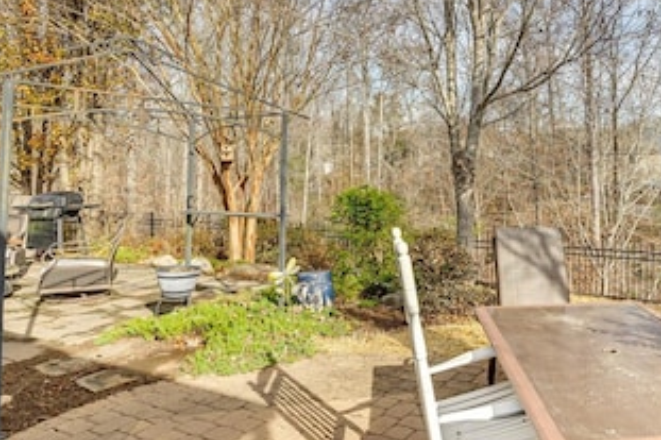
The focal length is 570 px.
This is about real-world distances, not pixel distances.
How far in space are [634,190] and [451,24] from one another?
233 inches

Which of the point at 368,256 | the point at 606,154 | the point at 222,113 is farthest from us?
the point at 606,154

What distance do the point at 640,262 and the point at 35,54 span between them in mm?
9548

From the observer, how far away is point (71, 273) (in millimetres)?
7285

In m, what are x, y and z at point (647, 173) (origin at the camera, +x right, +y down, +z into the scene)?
(5.99, -0.84, 9.68)

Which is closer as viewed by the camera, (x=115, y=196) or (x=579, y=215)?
(x=579, y=215)

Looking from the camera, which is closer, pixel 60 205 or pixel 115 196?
pixel 60 205

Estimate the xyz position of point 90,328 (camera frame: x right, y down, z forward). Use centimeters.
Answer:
(-214, 96, 625)

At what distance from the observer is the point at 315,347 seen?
5183mm

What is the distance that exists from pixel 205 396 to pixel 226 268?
4.84 m

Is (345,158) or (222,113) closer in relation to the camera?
(222,113)

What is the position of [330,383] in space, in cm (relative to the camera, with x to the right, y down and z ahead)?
(6, 115, 439)

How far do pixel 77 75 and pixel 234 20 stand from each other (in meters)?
3.59

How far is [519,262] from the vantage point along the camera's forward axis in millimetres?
3906

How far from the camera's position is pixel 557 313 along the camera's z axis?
333 centimetres

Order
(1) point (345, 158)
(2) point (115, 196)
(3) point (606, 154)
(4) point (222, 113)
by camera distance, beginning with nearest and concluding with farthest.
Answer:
(4) point (222, 113), (3) point (606, 154), (2) point (115, 196), (1) point (345, 158)

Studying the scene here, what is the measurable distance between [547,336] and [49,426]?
2.96 metres

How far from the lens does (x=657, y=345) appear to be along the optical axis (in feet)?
8.64

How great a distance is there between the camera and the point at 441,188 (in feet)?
48.4

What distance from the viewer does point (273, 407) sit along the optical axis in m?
4.04

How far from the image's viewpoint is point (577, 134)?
1077cm

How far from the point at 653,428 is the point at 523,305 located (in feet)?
6.56

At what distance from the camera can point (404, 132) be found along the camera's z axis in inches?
638
